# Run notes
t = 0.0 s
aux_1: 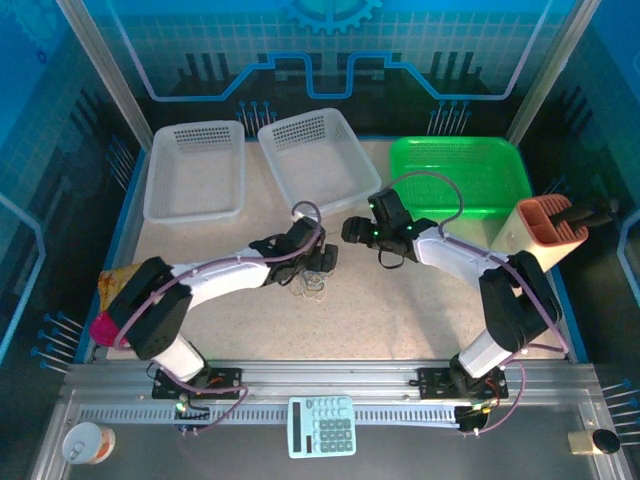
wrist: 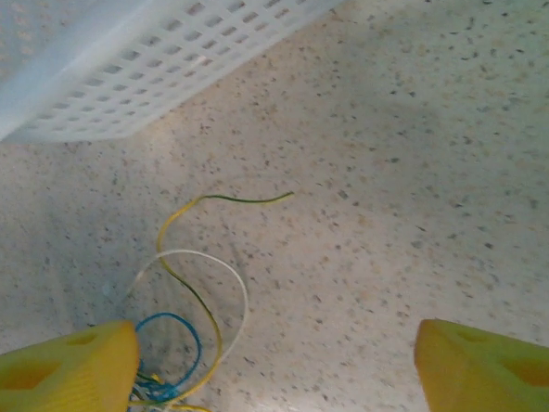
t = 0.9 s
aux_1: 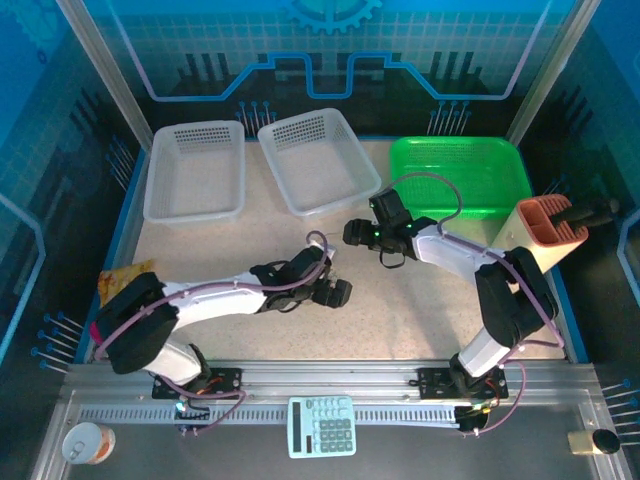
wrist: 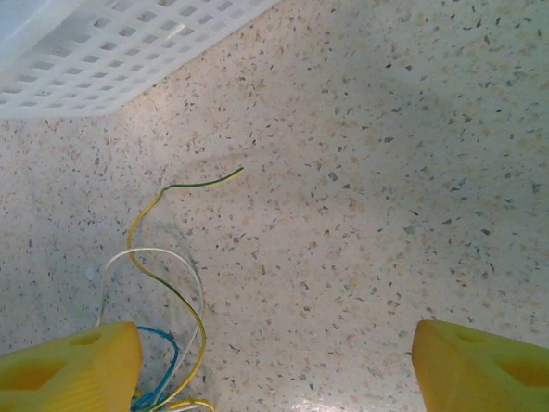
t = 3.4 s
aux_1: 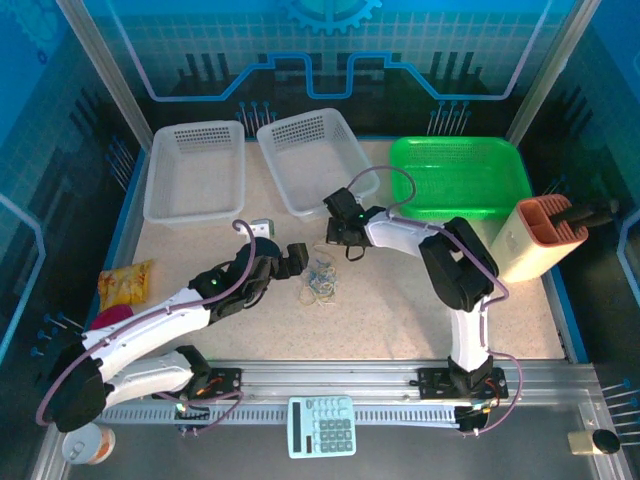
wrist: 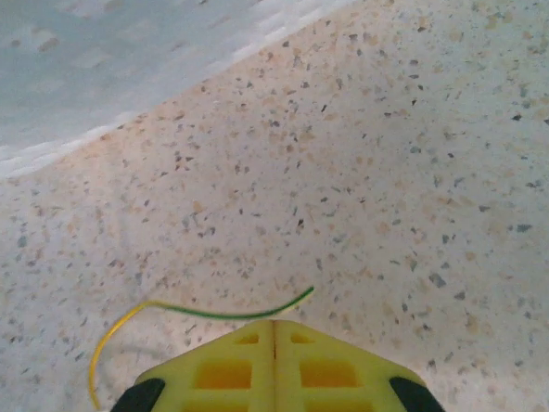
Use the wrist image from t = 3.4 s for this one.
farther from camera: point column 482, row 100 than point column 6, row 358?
no

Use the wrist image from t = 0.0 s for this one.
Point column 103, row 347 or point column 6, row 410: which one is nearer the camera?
Point column 6, row 410 is closest.

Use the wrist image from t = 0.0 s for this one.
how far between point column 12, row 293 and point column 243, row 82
24.2 cm

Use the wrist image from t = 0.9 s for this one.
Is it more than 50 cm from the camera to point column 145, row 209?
no

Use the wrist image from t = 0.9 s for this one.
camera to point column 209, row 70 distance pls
Somewhere near 19.5 cm.

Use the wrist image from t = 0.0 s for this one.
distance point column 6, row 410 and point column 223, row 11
That's roughly 13.1 cm.

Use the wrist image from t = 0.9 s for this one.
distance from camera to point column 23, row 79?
Roughly 13.6 cm.

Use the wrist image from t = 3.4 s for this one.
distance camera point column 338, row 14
11.7 cm.

